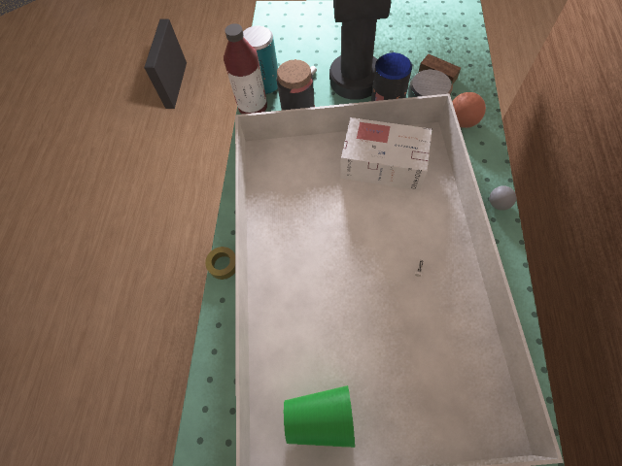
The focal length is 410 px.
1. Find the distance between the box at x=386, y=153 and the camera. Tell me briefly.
About 28.1 inches from the camera.
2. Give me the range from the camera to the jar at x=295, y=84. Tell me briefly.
29.5 inches from the camera.
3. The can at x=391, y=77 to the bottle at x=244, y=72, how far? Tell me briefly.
Just about 10.5 inches.
